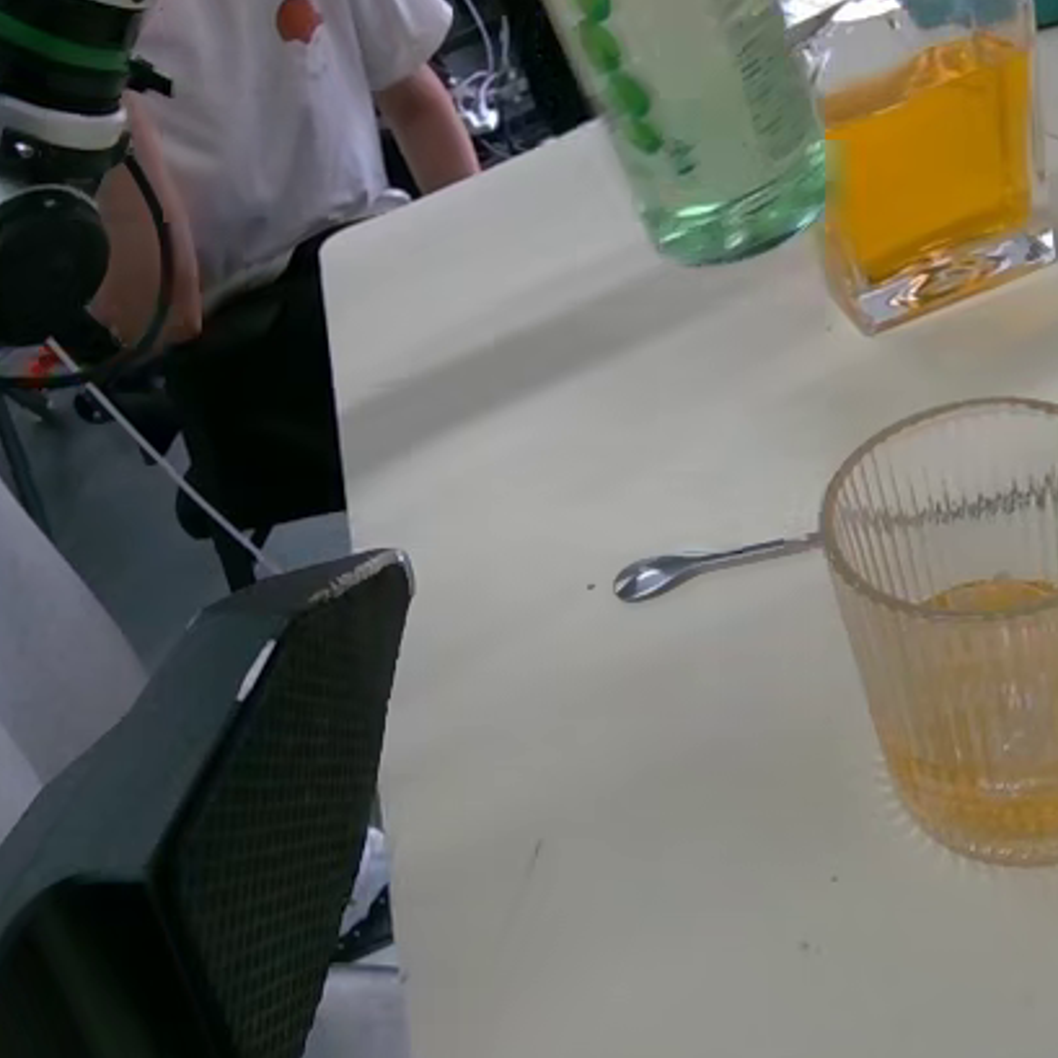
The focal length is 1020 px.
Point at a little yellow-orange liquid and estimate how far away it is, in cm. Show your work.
Pixel: (927, 138)
Opposite edges: (924, 50), (933, 256)
Size in the image = √((933 - 924)² + (256 - 50)²) = 206 px
Actual size ≈ 7.8 cm
Depth = focal length · actual size / size in the image = 1020 · 7.8 / 206 = 38.6 cm
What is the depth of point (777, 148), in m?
0.29
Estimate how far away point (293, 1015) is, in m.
0.07
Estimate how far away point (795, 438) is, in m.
0.39
